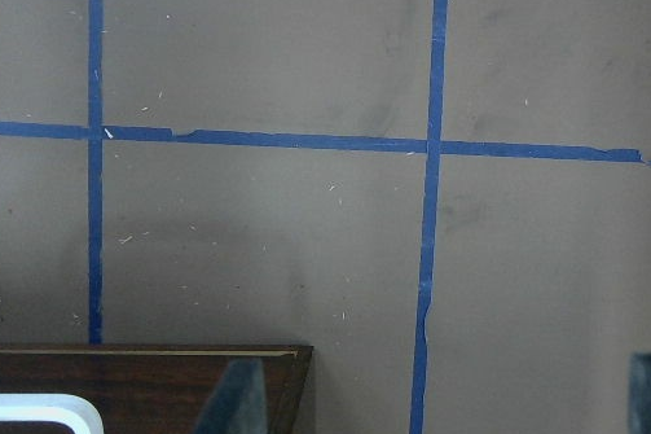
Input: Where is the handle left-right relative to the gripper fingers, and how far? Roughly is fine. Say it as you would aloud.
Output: Sixteen centimetres left.
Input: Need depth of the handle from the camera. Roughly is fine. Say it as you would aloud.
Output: Twenty-eight centimetres.
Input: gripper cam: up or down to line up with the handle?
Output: Down.
